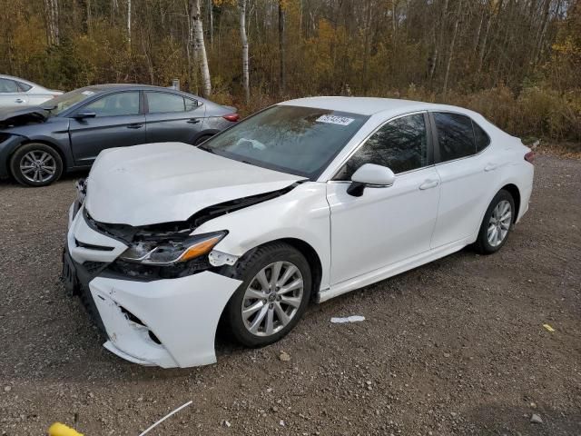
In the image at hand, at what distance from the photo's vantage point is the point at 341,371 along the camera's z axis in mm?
3072

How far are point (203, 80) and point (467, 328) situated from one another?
38.6 ft

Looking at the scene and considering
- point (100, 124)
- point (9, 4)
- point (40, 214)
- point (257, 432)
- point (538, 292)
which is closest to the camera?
point (257, 432)

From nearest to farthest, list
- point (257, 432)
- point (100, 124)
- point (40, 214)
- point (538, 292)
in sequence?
point (257, 432), point (538, 292), point (40, 214), point (100, 124)

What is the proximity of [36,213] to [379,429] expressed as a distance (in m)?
4.95

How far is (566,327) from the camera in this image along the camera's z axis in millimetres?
3717

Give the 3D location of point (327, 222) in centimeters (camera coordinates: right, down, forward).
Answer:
(25, 3, 329)

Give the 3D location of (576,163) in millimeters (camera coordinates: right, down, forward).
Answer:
(5753, -1103, 9711)

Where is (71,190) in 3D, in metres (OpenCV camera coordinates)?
(-3.16, -0.40, 6.96)

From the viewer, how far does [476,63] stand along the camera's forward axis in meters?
22.6

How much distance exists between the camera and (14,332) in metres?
3.29

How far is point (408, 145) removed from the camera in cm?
398

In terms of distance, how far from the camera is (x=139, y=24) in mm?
18281

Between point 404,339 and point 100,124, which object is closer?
point 404,339

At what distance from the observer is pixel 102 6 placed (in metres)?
23.8

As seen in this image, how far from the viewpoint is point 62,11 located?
20.5 meters

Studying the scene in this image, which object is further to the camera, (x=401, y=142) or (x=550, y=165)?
(x=550, y=165)

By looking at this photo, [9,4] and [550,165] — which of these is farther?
[9,4]

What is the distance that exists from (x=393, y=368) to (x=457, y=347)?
0.58 m

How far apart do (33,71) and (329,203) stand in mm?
17975

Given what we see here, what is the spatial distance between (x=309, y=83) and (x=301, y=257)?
18.0 metres

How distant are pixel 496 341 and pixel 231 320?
194 centimetres

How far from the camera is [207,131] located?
27.0 ft
